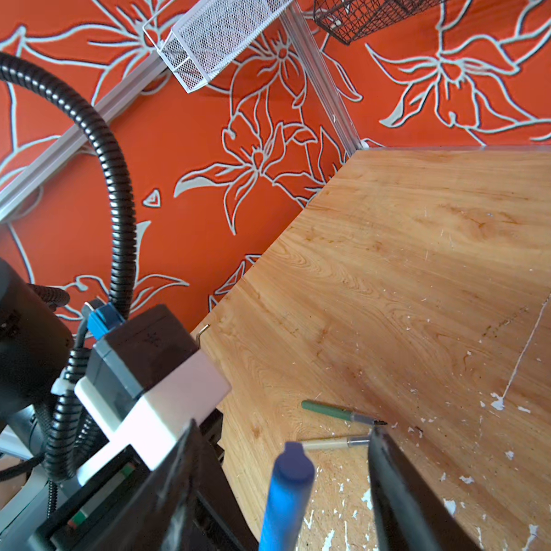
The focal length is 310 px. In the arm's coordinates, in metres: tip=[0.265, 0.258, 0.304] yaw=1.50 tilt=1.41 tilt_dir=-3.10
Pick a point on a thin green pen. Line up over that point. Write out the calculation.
Thin green pen: pixel (325, 410)
Where the gripper would land: below the image
Error right in the image ≈ -0.112 m
Error up in the image ≈ 0.167 m
Image right, in the arm's axes = (cos(yaw), sin(yaw)) = (cos(1.50), sin(1.50)) = (0.071, 0.997)
Image up, in the arm's axes = (-sin(yaw), cos(yaw)) = (-0.997, 0.071)
Move = error right · image right + error up · image up = -0.112 · (0.071, 0.997) + 0.167 · (-0.997, 0.071) = (-0.174, -0.100) m
New position = tip + move = (0.265, 0.258) + (-0.174, -0.100) = (0.091, 0.158) m
Distance to move = √((-0.174)² + (-0.100)²) = 0.201 m
Lined up to begin with (within 0.02 m)? 0.201 ≥ 0.02, so no
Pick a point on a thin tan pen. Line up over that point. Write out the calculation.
Thin tan pen: pixel (330, 444)
Where the gripper would land: below the image
Error right in the image ≈ -0.112 m
Error up in the image ≈ 0.127 m
Image right, in the arm's axes = (cos(yaw), sin(yaw)) = (cos(1.50), sin(1.50)) = (0.071, 0.997)
Image up, in the arm's axes = (-sin(yaw), cos(yaw)) = (-0.997, 0.071)
Move = error right · image right + error up · image up = -0.112 · (0.071, 0.997) + 0.127 · (-0.997, 0.071) = (-0.135, -0.103) m
New position = tip + move = (0.265, 0.258) + (-0.135, -0.103) = (0.130, 0.155) m
Distance to move = √((-0.135)² + (-0.103)²) = 0.170 m
Lined up to begin with (within 0.02 m)? 0.170 ≥ 0.02, so no
